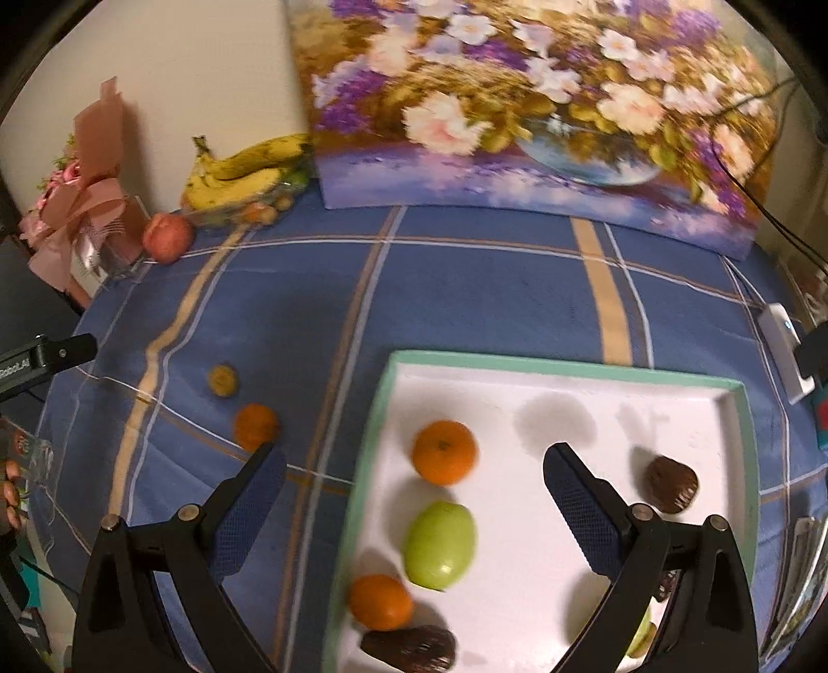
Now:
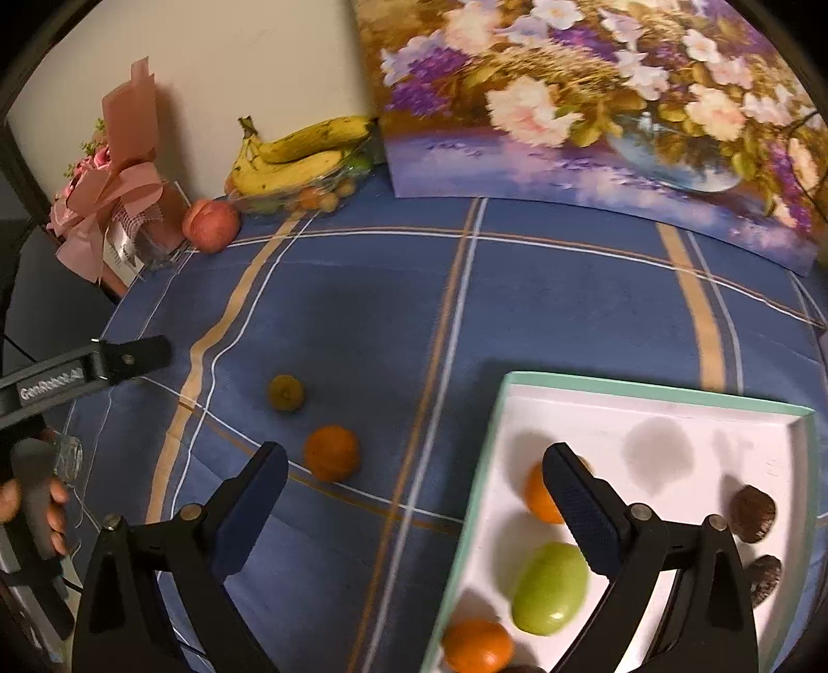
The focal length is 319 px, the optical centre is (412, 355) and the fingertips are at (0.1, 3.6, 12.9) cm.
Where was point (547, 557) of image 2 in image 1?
[428, 512]
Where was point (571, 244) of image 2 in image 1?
[478, 242]
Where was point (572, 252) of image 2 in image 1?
[478, 249]
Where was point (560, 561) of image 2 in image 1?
[440, 516]
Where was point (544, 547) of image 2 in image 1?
[428, 505]
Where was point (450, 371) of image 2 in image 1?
[356, 357]
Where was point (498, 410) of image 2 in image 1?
[385, 387]
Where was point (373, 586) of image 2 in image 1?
[292, 546]
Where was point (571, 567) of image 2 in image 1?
[450, 523]
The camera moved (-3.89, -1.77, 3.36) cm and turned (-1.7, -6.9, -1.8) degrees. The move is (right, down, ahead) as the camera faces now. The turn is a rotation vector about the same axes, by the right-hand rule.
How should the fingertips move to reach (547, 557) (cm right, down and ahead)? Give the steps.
Same point in image 1: (428, 512)
Lens distortion: too large to triangulate
Depth by eye ≈ 11.8 cm
Right of the camera ≈ 6.4 cm
Down from the camera ≈ 9.5 cm
From the fingertips = (right, down, depth) − fingertips = (6.4, 9.5, 11.8) − (0.1, 3.6, 12.9) = (6.3, 5.9, -1.1) cm
Is that point where the fingertips would close? no
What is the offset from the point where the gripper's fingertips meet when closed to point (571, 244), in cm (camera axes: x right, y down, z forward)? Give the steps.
Same point in image 1: (478, 242)
Lens distortion: too large to triangulate
Depth by eye ≈ 24.3 cm
Right of the camera ≈ 14.0 cm
Down from the camera ≈ -9.8 cm
From the fingertips = (right, down, depth) − fingertips = (14.0, -9.8, 24.3) − (0.1, 3.6, 12.9) = (13.9, -13.4, 11.4) cm
Is that point where the fingertips would close? no
